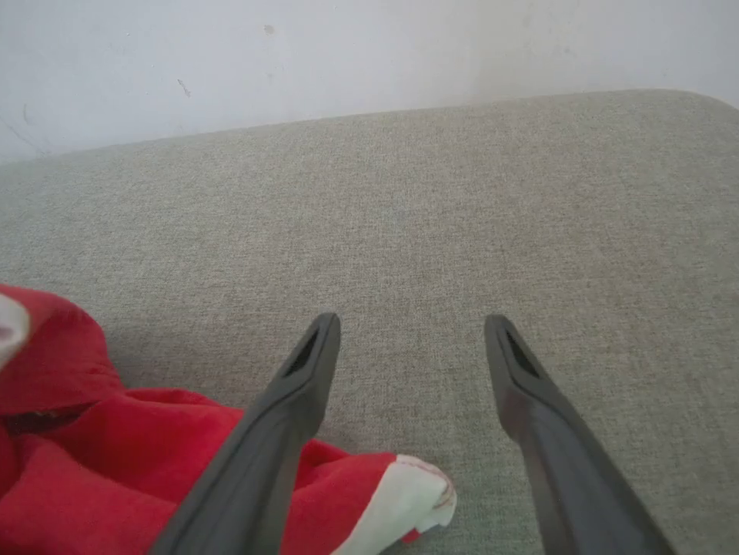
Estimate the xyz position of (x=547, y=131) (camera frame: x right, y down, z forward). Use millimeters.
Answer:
(134, -111, 273)

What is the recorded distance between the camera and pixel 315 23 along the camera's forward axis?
39.2 cm

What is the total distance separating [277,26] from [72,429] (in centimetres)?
40.6

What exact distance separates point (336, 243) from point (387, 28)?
0.953 feet

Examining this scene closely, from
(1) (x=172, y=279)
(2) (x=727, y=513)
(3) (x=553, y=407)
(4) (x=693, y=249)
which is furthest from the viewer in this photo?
(1) (x=172, y=279)

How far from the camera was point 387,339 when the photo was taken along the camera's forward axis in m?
0.18

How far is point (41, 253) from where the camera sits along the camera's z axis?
0.876ft

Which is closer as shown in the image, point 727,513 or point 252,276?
point 727,513

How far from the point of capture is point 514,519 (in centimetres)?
12.7

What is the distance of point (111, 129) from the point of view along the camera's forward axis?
51.8 cm

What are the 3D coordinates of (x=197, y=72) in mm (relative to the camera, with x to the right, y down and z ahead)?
(-195, -232, 447)

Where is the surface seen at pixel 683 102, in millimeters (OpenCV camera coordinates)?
(259, -146, 280)

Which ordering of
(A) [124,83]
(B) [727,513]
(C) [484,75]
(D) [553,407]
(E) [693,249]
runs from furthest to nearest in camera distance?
(A) [124,83] → (C) [484,75] → (E) [693,249] → (B) [727,513] → (D) [553,407]

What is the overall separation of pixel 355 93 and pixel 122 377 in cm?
37.9

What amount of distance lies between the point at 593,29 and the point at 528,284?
346mm

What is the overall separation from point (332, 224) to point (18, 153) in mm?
589

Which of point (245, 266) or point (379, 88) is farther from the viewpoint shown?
point (379, 88)

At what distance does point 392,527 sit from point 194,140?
361mm

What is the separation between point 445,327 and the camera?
17.6cm

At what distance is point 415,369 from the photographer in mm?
166

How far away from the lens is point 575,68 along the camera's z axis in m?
0.39

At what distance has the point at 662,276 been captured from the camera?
17.5 cm

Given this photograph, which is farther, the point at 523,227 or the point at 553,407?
the point at 523,227
